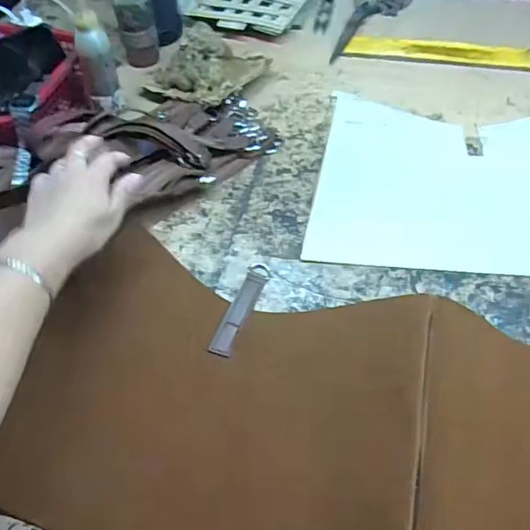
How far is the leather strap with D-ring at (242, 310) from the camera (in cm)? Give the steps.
Edge pixels: (262, 265), (216, 355)
Real size ≈ 10.0 cm
Apparent size = √((262 − 216)² + (355 − 265)²) = 101 px
Focal length ≈ 500 px
Depth = focal length × real size / apparent size = 500 × 10.0 / 101 = 49.5 cm
